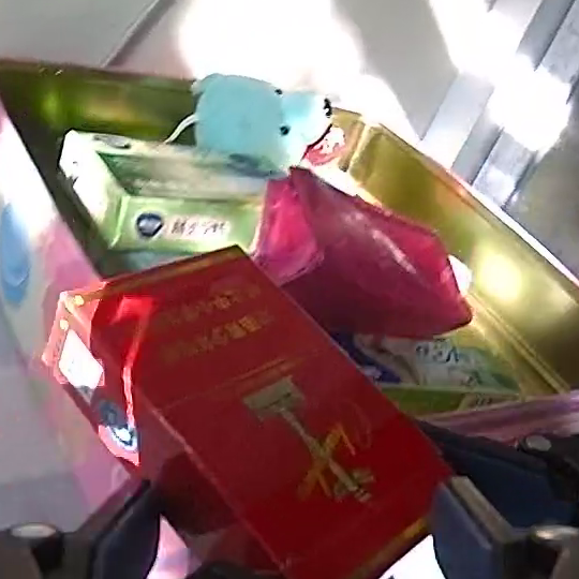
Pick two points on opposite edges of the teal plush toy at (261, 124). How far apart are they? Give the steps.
Physical size ≈ 7.7 cm
Endpoints: (196, 110), (319, 138)
Size in pixels = √((319 − 196)² + (138 − 110)²) = 126 px
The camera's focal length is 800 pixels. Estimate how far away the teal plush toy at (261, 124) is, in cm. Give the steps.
Depth = focal length × physical size / size in pixels = 800 × 7.7 / 126 = 48.9 cm
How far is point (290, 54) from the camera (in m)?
0.58
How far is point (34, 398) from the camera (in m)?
0.31
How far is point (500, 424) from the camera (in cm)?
30.8
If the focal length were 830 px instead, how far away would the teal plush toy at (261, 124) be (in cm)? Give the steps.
Depth = focal length × physical size / size in pixels = 830 × 7.7 / 126 = 50.7 cm
